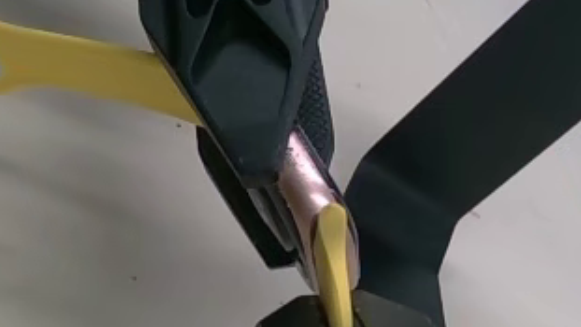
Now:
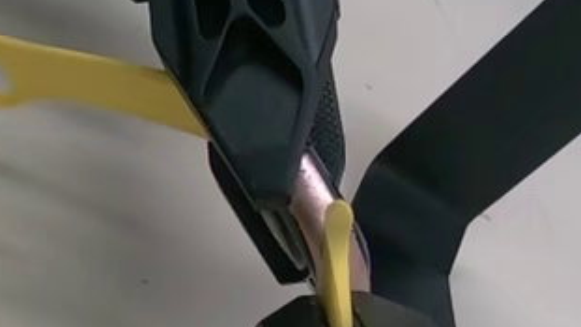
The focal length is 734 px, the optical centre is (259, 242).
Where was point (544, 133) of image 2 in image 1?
[533, 130]
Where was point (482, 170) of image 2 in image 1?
[472, 167]
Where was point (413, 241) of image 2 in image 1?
[404, 238]
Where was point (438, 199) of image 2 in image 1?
[428, 195]
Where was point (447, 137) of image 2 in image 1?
[437, 134]
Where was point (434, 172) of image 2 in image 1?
[424, 169]
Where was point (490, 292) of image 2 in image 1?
[480, 288]
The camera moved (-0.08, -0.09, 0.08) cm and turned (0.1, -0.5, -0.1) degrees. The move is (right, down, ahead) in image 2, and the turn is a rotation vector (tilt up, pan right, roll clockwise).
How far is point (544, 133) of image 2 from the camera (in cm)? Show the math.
Same point in image 1: (533, 130)
Lens distortion: small
Corrected for the turn = (533, 130) rotated by (-0.1, 0.5, 0.1) degrees = (540, 131)
Shift in x = 540 - 544 = -4 px, too small to triangulate
Depth ≈ 25.4 cm
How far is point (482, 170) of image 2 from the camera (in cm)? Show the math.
Same point in image 1: (472, 167)
Lens distortion: small
Corrected for the turn = (472, 167) rotated by (-0.1, 0.5, 0.1) degrees = (479, 168)
Shift in x = 479 - 482 = -3 px, too small to triangulate
Depth ≈ 27.0 cm
